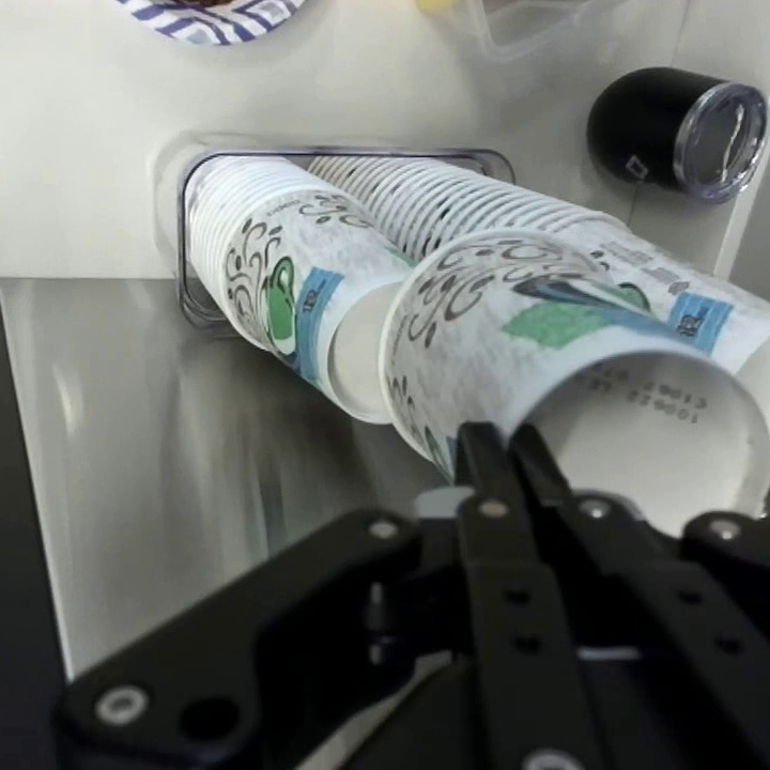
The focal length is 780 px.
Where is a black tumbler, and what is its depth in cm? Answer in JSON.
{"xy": [647, 128], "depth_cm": 57.0}
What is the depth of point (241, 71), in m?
0.503
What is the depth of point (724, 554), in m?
0.115
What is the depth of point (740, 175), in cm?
57.1
